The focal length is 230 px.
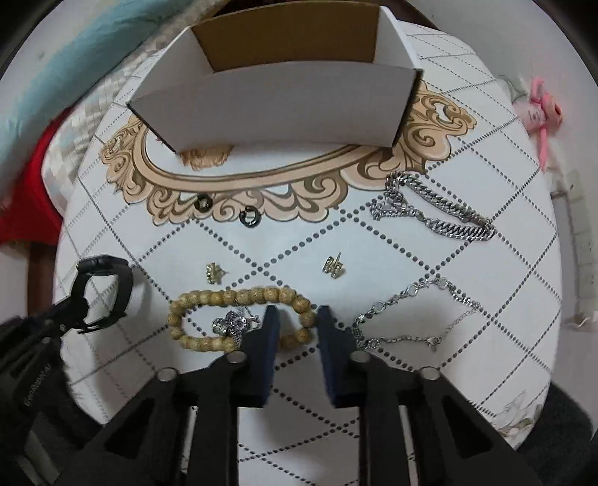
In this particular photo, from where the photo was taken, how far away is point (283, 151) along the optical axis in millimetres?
149

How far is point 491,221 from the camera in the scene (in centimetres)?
12.1

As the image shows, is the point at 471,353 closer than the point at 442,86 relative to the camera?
Yes

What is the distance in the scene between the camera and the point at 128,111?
0.195 meters

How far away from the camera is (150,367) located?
0.441ft

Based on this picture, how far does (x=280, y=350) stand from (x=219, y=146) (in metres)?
0.151

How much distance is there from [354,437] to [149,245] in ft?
0.654

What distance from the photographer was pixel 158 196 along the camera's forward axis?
158 millimetres

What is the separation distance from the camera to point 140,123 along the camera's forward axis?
0.600 feet

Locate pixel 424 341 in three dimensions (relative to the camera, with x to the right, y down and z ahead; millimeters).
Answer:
(77, 52, 116)

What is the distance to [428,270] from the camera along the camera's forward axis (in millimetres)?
124

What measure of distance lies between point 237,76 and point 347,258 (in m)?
0.118

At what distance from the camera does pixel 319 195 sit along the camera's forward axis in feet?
0.460

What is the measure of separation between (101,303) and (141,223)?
8.7 cm

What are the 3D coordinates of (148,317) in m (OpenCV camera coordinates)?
(-0.110, 0.047, 0.141)
